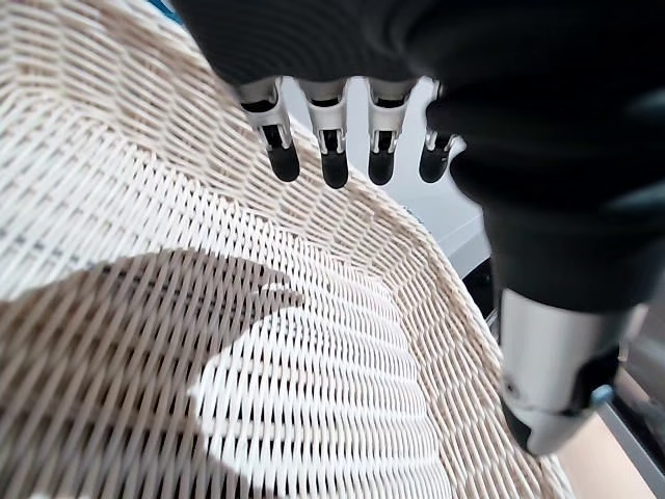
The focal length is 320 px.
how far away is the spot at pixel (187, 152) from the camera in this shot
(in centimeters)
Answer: 19.7 centimeters.
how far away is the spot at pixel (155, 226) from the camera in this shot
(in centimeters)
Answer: 16.2 centimeters.
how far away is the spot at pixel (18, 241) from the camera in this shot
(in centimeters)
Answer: 11.5 centimeters.
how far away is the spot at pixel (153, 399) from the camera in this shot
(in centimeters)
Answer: 11.8 centimeters.
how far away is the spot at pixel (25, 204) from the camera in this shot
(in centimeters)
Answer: 12.4 centimeters.
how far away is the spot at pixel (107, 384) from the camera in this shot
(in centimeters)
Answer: 11.1 centimeters.
